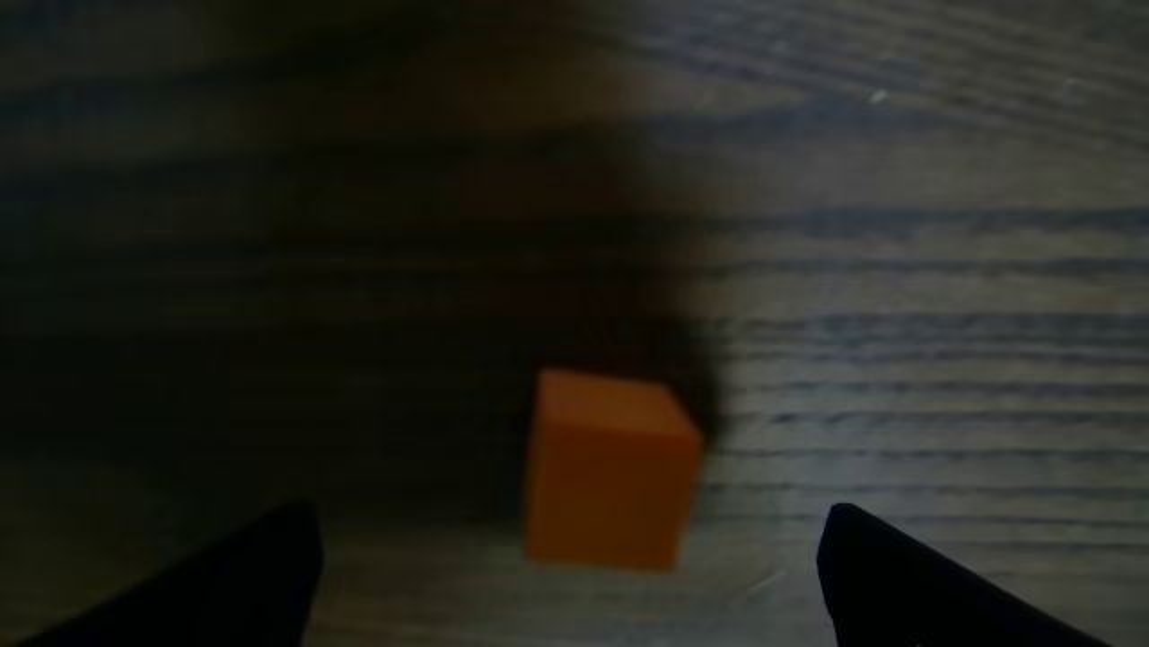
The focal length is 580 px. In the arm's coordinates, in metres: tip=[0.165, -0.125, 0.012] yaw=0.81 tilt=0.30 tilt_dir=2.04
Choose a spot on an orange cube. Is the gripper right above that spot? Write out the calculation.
Orange cube: pixel (616, 439)
Where the gripper would land: (564, 539)
Error right in the picture: about 0.008 m
Error up in the picture: about 0.018 m
Picture right, in the arm's axes = (cos(yaw), sin(yaw)) = (cos(0.81), sin(0.81)) = (0.689, 0.724)
Picture up, in the arm's axes = (-sin(yaw), cos(yaw)) = (-0.724, 0.689)
Move = error right * picture right + error up * picture up = 0.008 * (0.689, 0.724) + 0.018 * (-0.724, 0.689) = (-0.008, 0.018) m
Target = tip + move = (0.165, -0.125) + (-0.008, 0.018) = (0.157, -0.107) m
Distance to move = sqrt((-0.008)^2 + 0.018^2) = 0.01970 m
Lined up (within 0.02 m)? 0.01970 < 0.02, so yes
